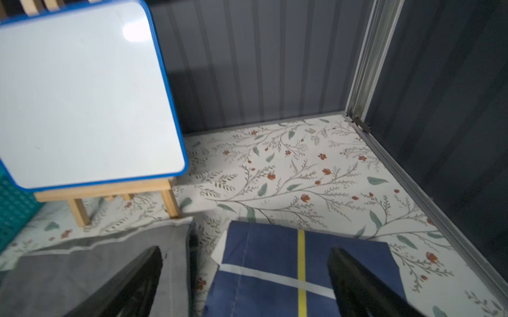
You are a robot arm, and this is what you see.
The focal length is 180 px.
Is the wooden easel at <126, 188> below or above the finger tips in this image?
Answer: The wooden easel at <126, 188> appears above the finger tips in the image.
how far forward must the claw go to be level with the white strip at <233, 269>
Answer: 8.6 centimetres forward.
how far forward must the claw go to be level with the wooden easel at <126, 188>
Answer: 15.0 centimetres forward.
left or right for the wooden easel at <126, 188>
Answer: Left, as far as I can tell.
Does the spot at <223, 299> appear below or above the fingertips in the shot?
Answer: The spot at <223, 299> appears below the fingertips in the shot.
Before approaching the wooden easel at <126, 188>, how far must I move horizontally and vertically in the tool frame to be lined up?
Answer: Move the gripper 18.0 centimetres left and 6.9 centimetres down.
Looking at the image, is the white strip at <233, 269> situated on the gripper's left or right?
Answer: Left, as far as I can tell.
